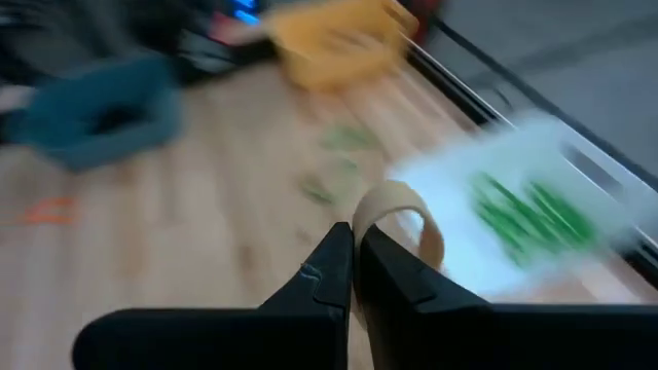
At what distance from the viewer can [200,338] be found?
34 millimetres

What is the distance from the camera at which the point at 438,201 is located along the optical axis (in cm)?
37.4

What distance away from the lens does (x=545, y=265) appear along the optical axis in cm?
31.3

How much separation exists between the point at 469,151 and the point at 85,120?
56.9cm

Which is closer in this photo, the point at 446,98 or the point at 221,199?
the point at 221,199

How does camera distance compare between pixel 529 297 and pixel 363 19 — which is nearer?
pixel 529 297

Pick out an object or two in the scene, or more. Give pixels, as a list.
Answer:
- tan rubber band (404, 218)

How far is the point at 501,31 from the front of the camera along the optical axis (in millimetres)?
2079

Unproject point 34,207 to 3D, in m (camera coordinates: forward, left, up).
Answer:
(0.441, 0.391, -0.033)

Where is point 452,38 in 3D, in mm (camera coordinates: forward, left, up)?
(2093, -787, 904)

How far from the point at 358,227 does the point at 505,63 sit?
2.154 metres

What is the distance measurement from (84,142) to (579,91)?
6.772 feet

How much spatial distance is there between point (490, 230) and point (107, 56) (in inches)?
24.26

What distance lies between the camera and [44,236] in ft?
1.340

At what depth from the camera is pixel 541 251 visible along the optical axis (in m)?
0.322

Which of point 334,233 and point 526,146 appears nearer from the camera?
point 334,233

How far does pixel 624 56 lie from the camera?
1.817 m

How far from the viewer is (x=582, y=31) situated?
78.79 inches
